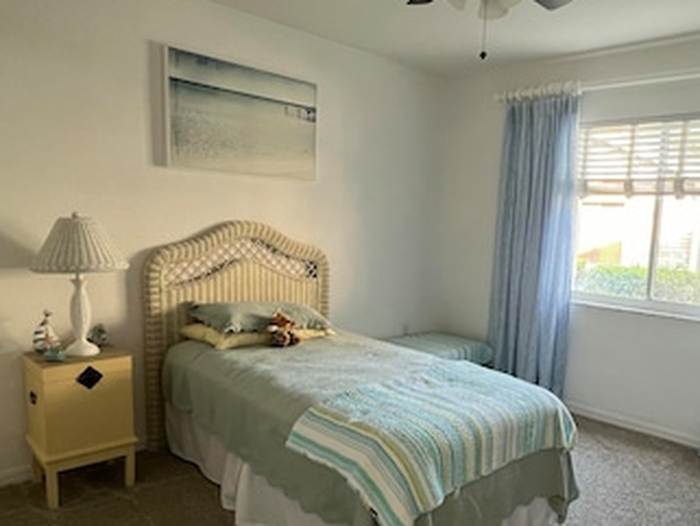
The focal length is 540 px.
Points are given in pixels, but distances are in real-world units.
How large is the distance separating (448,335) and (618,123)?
2.13 metres

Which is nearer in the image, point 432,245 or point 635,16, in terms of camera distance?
point 635,16

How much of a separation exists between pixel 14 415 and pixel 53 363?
0.49m

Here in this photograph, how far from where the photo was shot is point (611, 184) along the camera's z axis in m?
3.64

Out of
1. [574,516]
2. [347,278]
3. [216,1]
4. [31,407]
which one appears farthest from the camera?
[347,278]

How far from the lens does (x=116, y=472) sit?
3.09 meters

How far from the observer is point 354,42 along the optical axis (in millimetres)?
3998

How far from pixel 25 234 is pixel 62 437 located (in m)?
1.01

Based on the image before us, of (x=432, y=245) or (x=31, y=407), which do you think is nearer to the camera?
(x=31, y=407)

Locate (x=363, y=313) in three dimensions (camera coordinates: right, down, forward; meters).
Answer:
(0.15, 0.42, 4.37)

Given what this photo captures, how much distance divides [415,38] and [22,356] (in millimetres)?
2928

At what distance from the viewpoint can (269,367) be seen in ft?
8.96

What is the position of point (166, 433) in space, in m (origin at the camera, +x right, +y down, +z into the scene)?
(-1.01, 1.01, 3.35)

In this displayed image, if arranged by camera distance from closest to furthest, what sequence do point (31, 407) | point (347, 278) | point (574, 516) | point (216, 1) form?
point (574, 516) < point (31, 407) < point (216, 1) < point (347, 278)

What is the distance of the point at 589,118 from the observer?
372cm

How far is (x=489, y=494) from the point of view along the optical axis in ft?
6.69

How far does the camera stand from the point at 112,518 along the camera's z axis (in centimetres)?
262

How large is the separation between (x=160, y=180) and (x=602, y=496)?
3012 millimetres

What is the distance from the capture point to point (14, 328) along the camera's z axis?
3022 millimetres

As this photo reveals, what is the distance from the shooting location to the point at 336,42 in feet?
13.2

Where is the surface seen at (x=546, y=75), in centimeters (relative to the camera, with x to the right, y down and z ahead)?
(149, -138, 394)

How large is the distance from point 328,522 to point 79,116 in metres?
2.39
